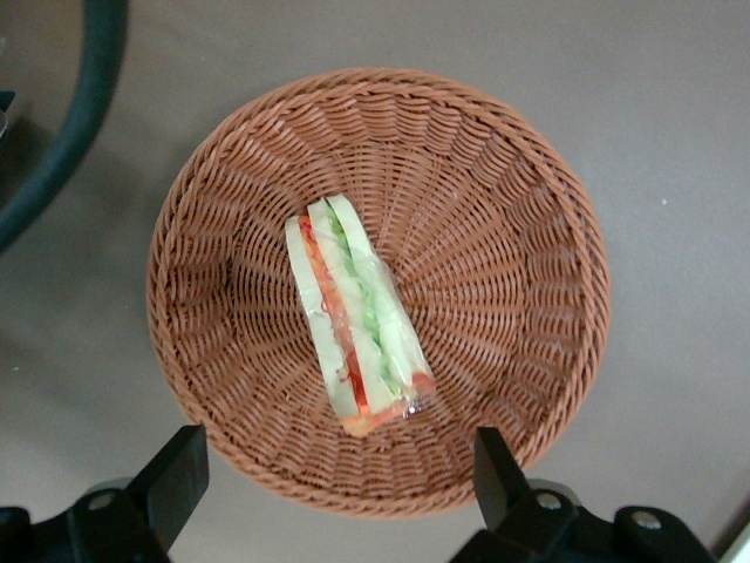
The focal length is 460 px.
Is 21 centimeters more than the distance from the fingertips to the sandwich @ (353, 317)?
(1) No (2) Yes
2
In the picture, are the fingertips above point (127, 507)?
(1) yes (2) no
1
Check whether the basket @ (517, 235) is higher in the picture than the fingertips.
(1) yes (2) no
1
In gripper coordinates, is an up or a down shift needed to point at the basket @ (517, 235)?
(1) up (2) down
1
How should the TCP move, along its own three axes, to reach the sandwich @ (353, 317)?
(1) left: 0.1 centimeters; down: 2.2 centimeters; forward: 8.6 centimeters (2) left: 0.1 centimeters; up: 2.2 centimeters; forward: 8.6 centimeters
2
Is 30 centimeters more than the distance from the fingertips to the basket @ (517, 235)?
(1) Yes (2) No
1
